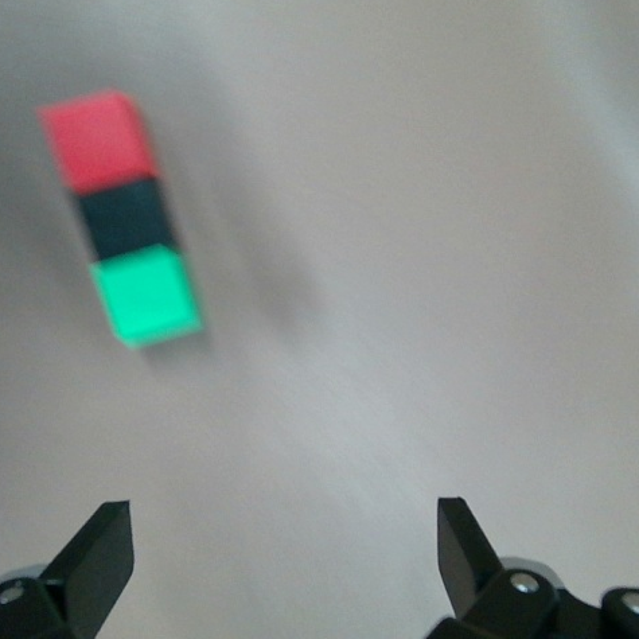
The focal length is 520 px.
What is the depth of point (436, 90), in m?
0.28
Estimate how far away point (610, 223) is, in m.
0.30
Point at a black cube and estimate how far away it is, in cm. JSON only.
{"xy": [128, 217], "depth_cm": 22.4}
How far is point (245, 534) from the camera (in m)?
0.30
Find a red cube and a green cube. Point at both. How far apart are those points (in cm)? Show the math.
Red cube: at (94, 139), depth ≈ 21.8 cm
Green cube: at (148, 296), depth ≈ 22.8 cm
Gap across the image ≈ 6.9 cm
Depth gap = 22.8 − 21.8 = 1.0 cm
Total distance = √(gap across the image² + depth gap²) = √(6.9² + 1.0²) = 7.0 cm
